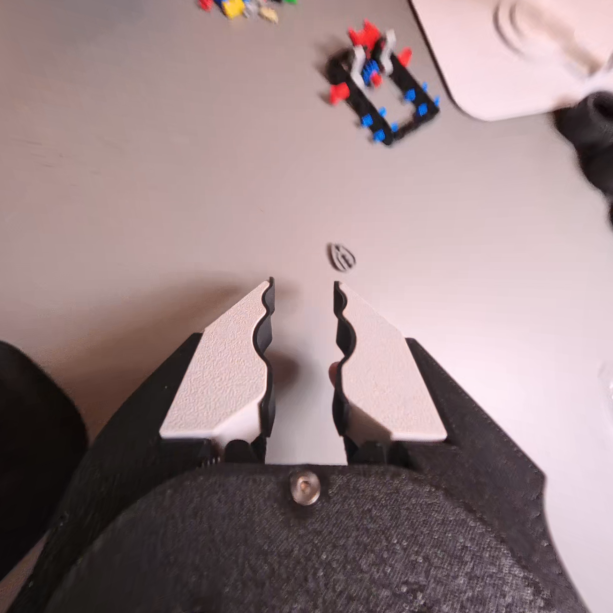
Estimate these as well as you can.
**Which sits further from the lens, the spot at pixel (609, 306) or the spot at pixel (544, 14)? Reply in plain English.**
Of the spot at pixel (544, 14) and the spot at pixel (609, 306), the one farther from the camera is the spot at pixel (544, 14).

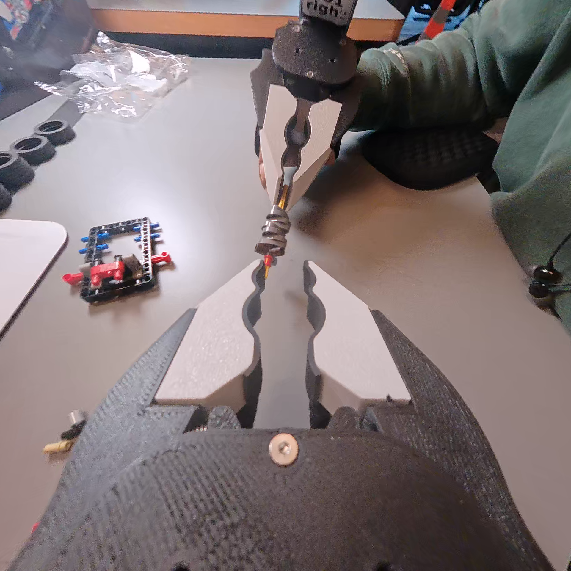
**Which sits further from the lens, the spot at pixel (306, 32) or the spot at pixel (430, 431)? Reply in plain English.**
Of the spot at pixel (430, 431) and the spot at pixel (306, 32), the one farther from the camera is the spot at pixel (306, 32).

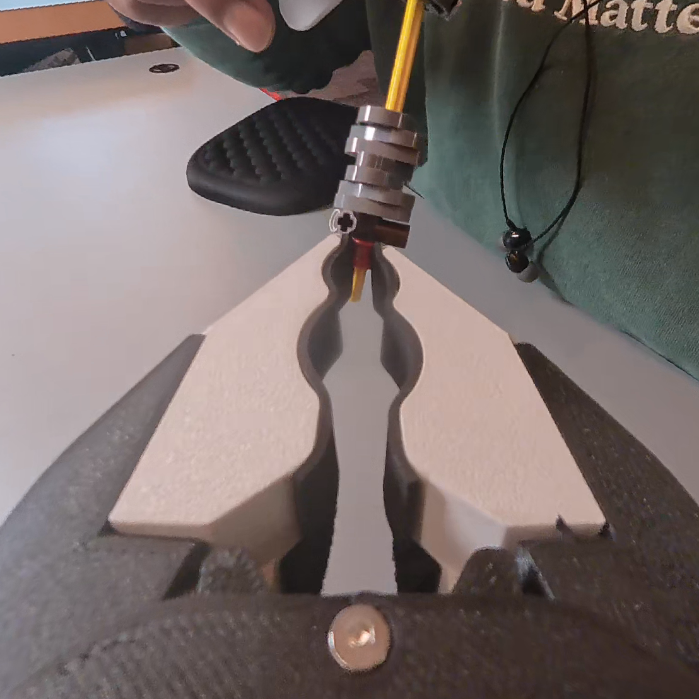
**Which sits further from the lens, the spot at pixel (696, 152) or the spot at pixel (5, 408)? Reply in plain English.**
Of the spot at pixel (5, 408) and the spot at pixel (696, 152), the one farther from the camera is the spot at pixel (5, 408).

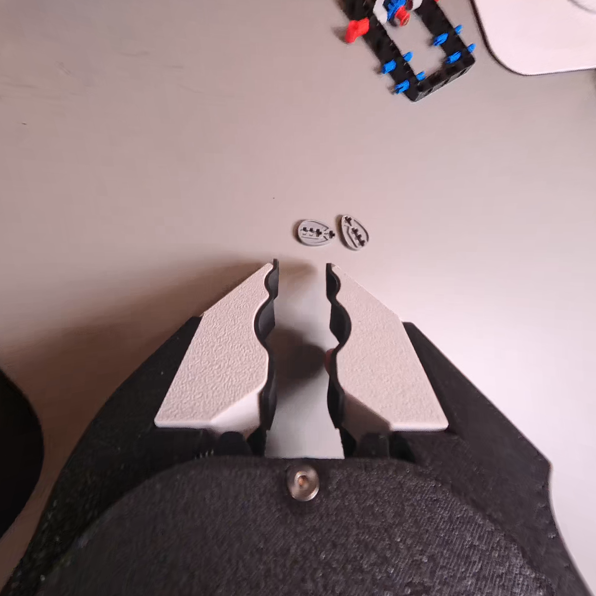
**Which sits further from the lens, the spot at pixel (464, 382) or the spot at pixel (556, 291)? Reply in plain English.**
Of the spot at pixel (556, 291) and the spot at pixel (464, 382), the one farther from the camera is the spot at pixel (556, 291).

